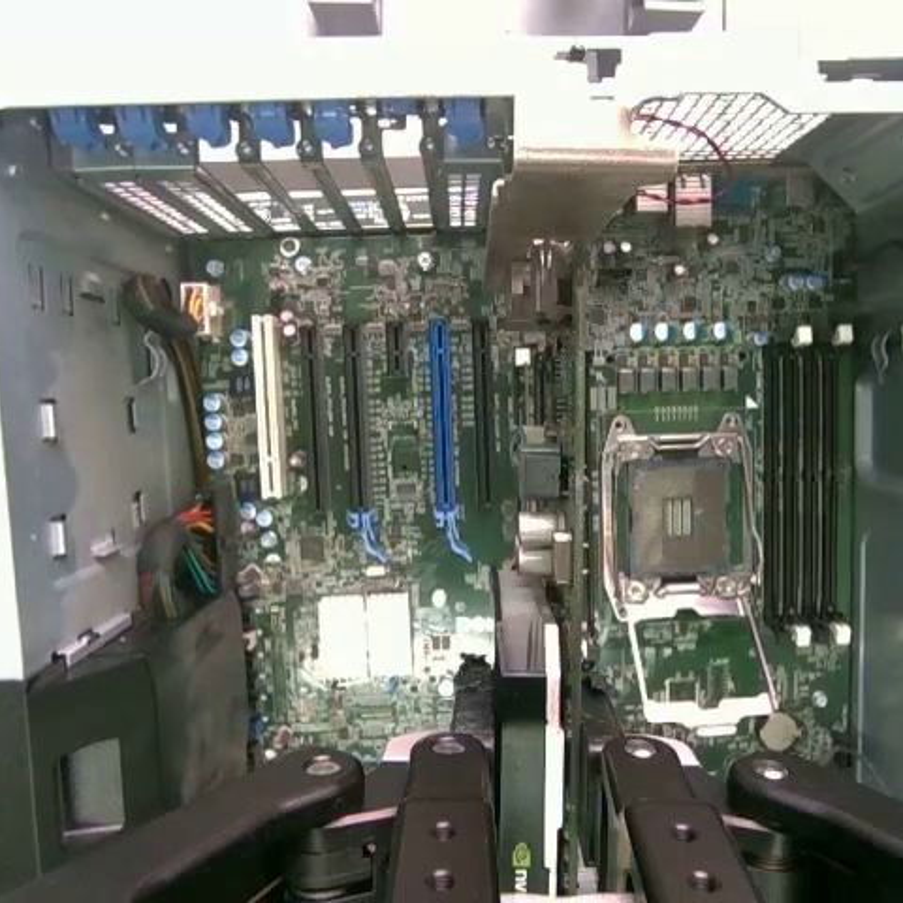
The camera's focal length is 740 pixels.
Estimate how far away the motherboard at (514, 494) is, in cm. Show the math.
True span ~ 30.4 cm
Endpoints: (238, 520), (849, 464)
Span in pixels = sqrt((849 - 238)**2 + (520 - 464)**2) = 614 px
Distance = focal length * true span / span in pixels = 740 * 30.4 / 614 = 36.6 cm
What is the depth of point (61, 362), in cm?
24.8
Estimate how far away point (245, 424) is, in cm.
35.8
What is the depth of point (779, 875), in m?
0.094
